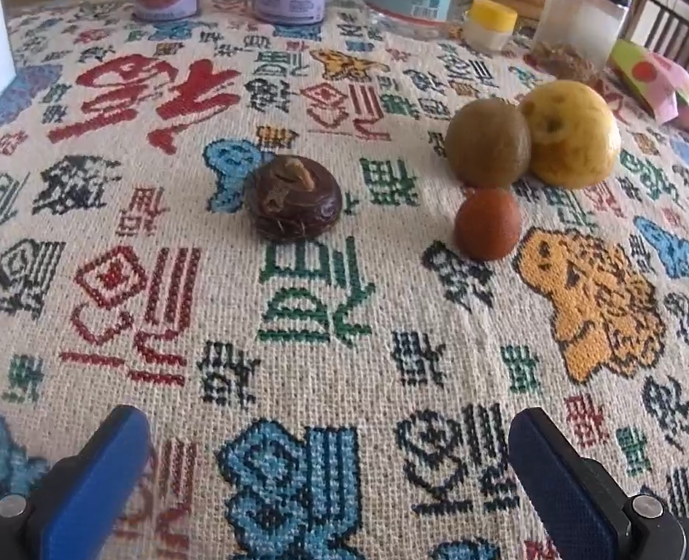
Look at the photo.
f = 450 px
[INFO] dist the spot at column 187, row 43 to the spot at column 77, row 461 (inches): 12.8
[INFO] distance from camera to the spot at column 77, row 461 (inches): 3.0
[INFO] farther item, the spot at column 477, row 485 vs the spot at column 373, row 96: spot at column 373, row 96
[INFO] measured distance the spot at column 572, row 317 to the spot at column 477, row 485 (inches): 3.7
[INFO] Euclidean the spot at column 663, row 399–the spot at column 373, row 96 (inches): 9.7
